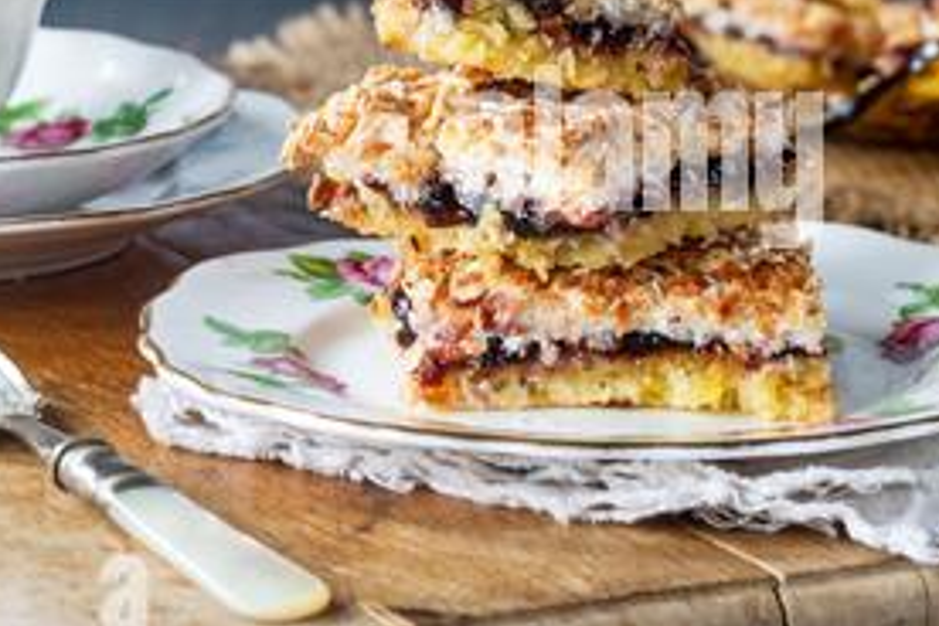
Physically, the coconut jam bar at pixel [532, 168] is about 90 mm in length.
